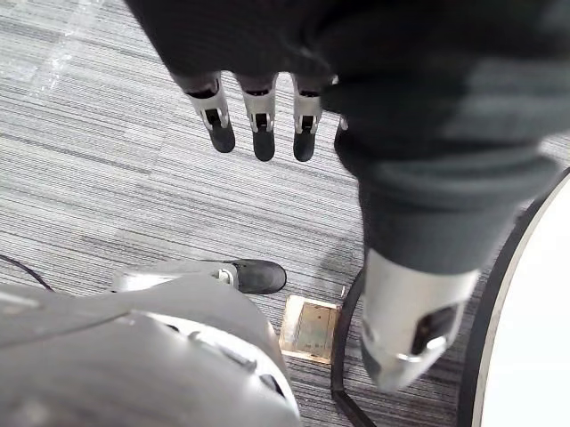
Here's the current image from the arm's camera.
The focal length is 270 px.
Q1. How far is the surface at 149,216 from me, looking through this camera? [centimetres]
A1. 54.3 centimetres

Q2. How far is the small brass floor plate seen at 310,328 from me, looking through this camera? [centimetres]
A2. 52.4 centimetres

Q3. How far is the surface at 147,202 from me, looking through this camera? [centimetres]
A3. 54.8 centimetres

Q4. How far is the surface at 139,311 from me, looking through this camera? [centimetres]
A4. 10.1 centimetres

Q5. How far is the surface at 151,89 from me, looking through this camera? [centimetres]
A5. 60.0 centimetres

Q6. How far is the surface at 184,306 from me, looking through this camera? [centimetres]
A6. 12.1 centimetres

